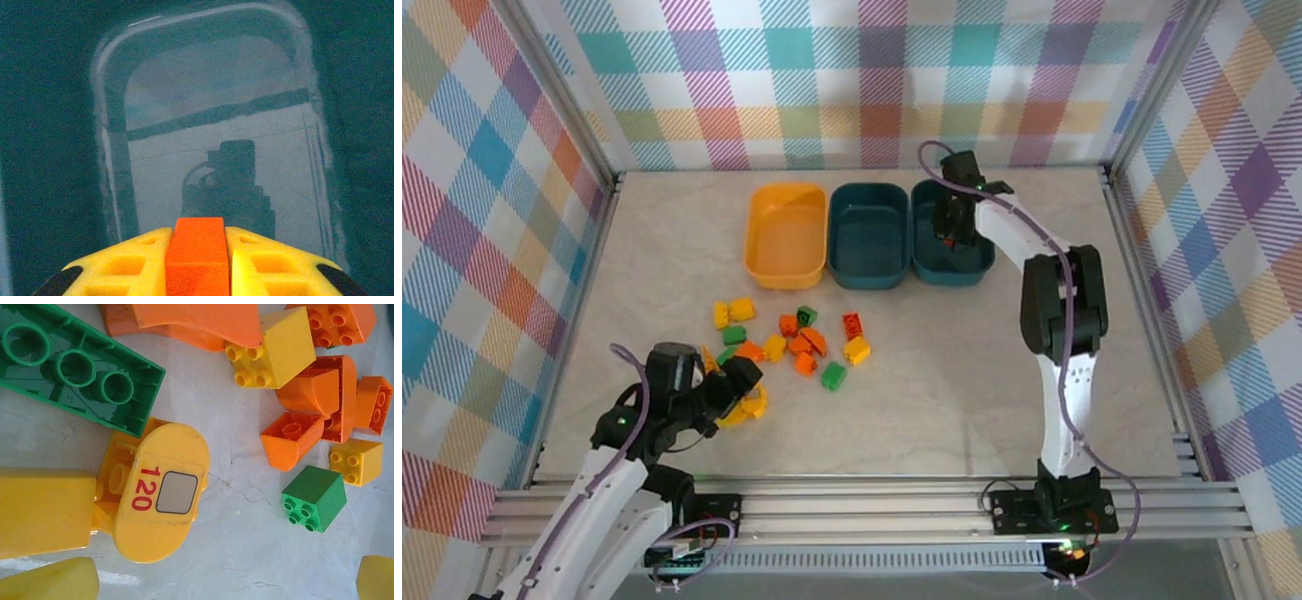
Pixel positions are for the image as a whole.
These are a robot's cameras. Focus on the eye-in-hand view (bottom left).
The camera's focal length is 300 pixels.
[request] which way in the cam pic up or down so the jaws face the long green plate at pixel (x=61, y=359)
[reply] up
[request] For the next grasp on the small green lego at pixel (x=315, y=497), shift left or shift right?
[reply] right
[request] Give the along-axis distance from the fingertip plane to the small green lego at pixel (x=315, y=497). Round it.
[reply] 12 cm
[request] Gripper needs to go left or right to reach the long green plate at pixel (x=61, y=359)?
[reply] left
